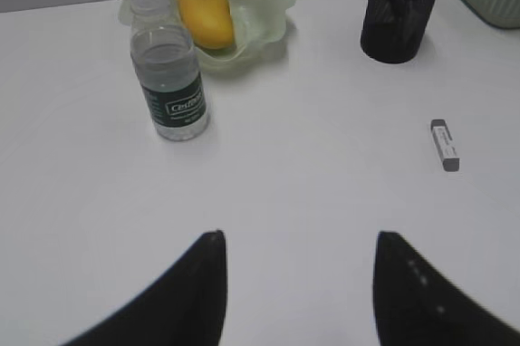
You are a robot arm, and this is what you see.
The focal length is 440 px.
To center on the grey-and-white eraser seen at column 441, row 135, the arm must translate right.
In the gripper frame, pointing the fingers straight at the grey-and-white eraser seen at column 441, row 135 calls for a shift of 0.159 m right and 0.092 m down.
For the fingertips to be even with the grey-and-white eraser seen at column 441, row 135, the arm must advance 0.357 m.
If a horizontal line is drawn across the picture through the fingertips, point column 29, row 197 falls above it.
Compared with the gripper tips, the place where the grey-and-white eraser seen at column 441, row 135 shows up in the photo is higher.
